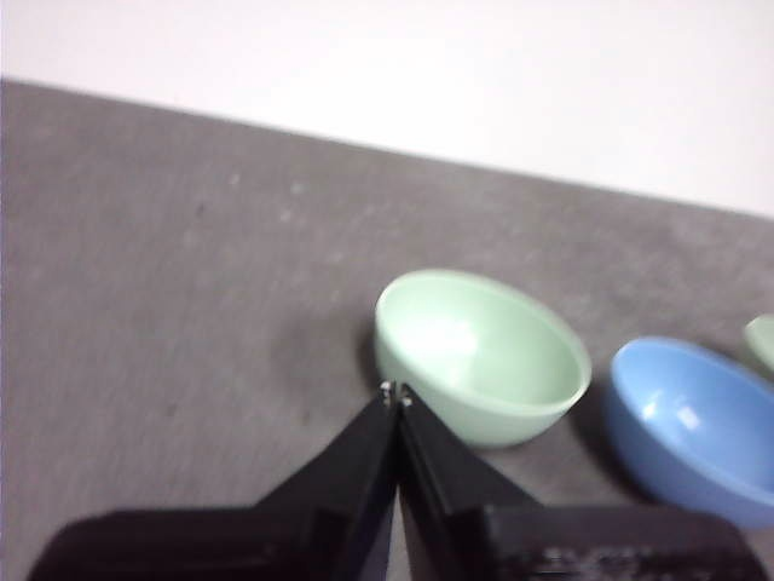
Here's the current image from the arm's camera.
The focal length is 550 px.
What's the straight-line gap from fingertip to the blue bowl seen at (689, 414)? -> About 343 millimeters from the blue bowl seen at (689, 414).
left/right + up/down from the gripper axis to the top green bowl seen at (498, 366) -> The alignment correction needed for the top green bowl seen at (498, 366) in gripper coordinates is 73 millimeters right and 114 millimeters down.
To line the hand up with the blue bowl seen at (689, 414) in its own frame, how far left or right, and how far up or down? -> The alignment correction needed for the blue bowl seen at (689, 414) in the end effector's frame is 211 millimeters right and 150 millimeters down.
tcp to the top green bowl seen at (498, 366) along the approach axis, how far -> 231 millimeters.
